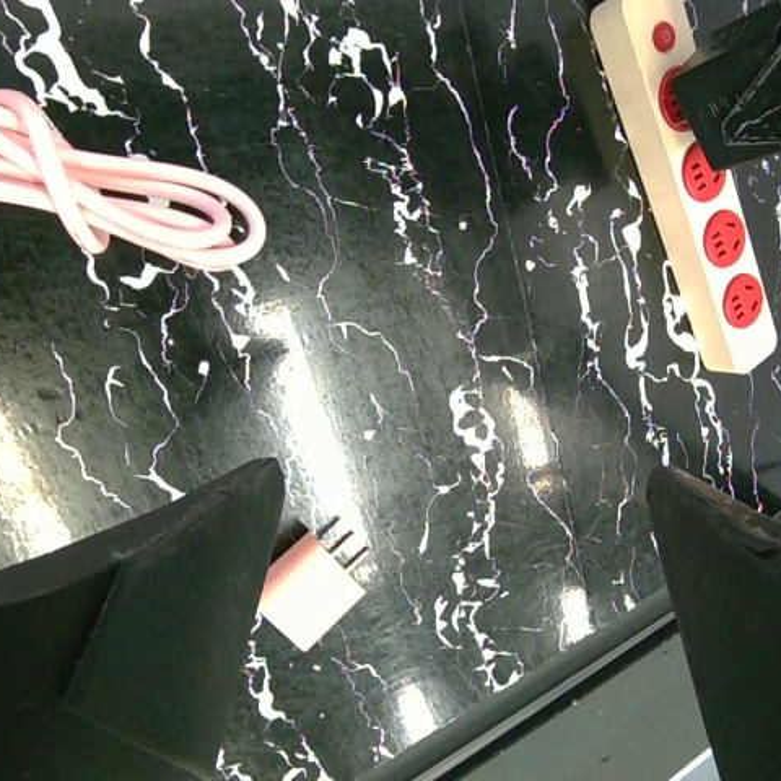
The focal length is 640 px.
### If the pink plug adapter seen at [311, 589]'s image x-coordinate (increasing rightward) were mistakenly reported using the power strip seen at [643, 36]'s, would the value be too large or too small?
Too large

### Counting the pink plug adapter and the power strip, how many lie further left in the image than the power strip: none or one?
One

